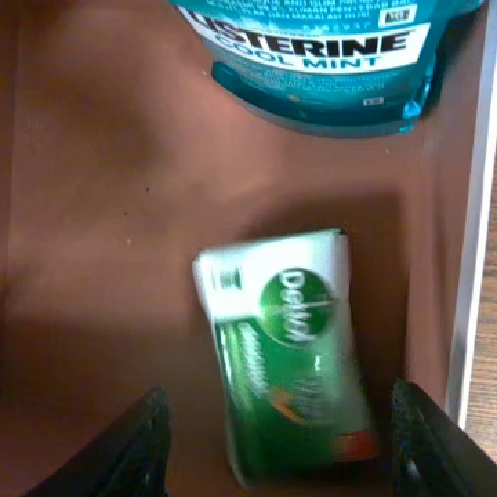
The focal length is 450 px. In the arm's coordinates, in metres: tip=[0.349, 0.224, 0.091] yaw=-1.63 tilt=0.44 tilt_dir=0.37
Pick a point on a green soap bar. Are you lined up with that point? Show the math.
Green soap bar: at (272, 282)
Going straight down, the gripper lands at: (304, 331)
Offset right in the picture ≈ -0.013 m
Offset up in the picture ≈ 0.019 m
Picture right, in the arm's axes = (cos(yaw), sin(yaw)) = (cos(-1.63), sin(-1.63)) = (-0.059, -0.998)
Picture up, in the arm's axes = (-sin(yaw), cos(yaw)) = (0.998, -0.059)
Move = offset right · picture right + offset up · picture up = -0.013 · (-0.059, -0.998) + 0.019 · (0.998, -0.059) = (0.020, 0.012) m
New position = tip + move = (0.349, 0.224) + (0.020, 0.012) = (0.369, 0.236) m
Length of the move = √(0.020² + 0.012²) = 0.023 m
Lined up (within 0.02 m)? 0.023 ≥ 0.02, so no
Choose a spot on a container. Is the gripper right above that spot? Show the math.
Container: at (49, 160)
Going straight down, the gripper lands at: (304, 331)
Offset right in the picture ≈ -0.128 m
Offset up in the picture ≈ 0.074 m
Picture right, in the arm's axes = (cos(yaw), sin(yaw)) = (cos(-1.63), sin(-1.63)) = (-0.059, -0.998)
Picture up, in the arm's axes = (-sin(yaw), cos(yaw)) = (0.998, -0.059)
Move = offset right · picture right + offset up · picture up = -0.128 · (-0.059, -0.998) + 0.074 · (0.998, -0.059) = (0.081, 0.123) m
New position = tip + move = (0.349, 0.224) + (0.081, 0.123) = (0.430, 0.347) m
Length of the move = √(0.081² + 0.123²) = 0.147 m
Lined up (within 0.02 m)? 0.147 ≥ 0.02, so no
